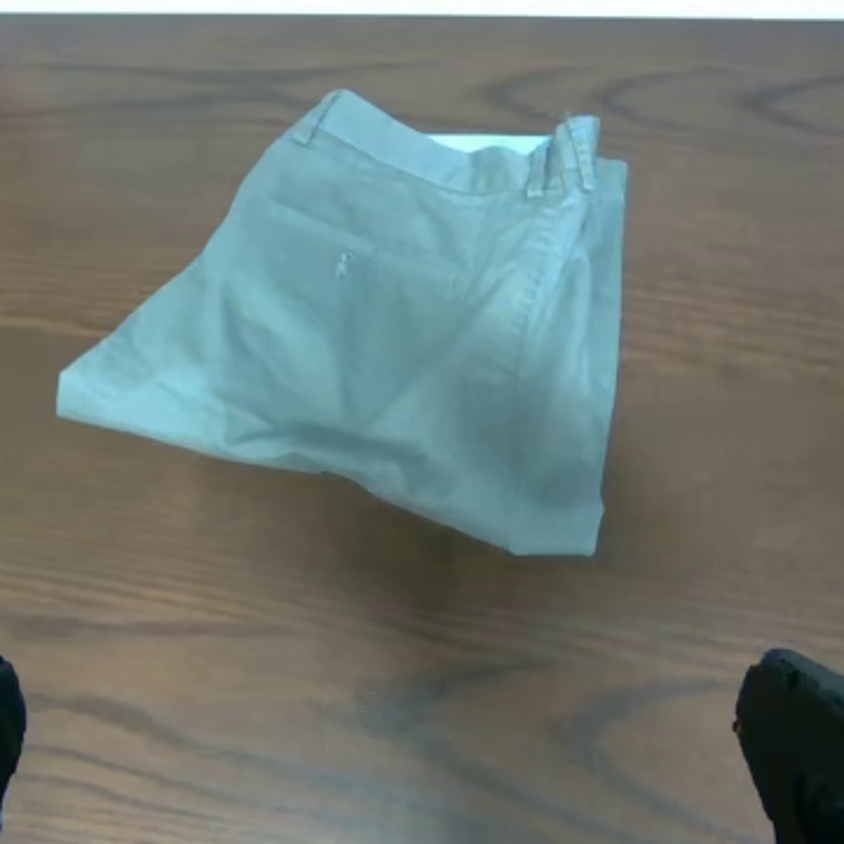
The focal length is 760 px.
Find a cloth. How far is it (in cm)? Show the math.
Location: (373, 343)
Endpoints: (158, 292), (618, 342)
Size in pixels = sqrt((618 - 158)**2 + (342 - 292)**2) = 463 px
True size ~ 29.1 cm
Distance = focal length * true size / size in pixels = 760 * 29.1 / 463 = 47.8 cm
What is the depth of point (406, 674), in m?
0.399
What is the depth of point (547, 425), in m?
0.426
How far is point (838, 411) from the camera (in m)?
0.449
